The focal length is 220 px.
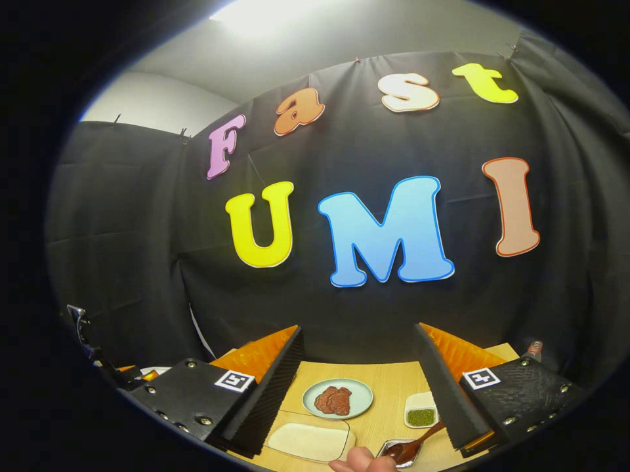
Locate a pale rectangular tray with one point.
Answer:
(309, 439)

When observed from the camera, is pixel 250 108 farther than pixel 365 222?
Yes

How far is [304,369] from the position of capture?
609mm

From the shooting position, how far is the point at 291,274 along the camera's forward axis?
0.655m

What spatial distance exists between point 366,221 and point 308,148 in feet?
1.116

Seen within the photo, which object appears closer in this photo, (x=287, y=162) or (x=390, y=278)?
(x=390, y=278)

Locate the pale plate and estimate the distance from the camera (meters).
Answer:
(337,398), 0.410 meters

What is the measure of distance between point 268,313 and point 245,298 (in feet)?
0.378

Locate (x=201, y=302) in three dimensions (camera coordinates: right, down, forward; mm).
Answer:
(-536, 333, 827)

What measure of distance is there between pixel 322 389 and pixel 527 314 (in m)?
0.679

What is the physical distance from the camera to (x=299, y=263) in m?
0.642

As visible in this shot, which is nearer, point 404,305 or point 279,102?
point 404,305

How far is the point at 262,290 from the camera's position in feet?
2.308

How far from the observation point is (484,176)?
1.285 feet

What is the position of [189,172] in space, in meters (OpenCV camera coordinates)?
(-0.619, -0.340, 0.845)

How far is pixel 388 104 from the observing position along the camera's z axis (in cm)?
51.4

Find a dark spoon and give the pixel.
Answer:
(411, 448)

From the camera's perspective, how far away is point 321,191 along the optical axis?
611 mm

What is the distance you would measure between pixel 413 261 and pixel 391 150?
0.351m

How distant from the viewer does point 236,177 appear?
760mm
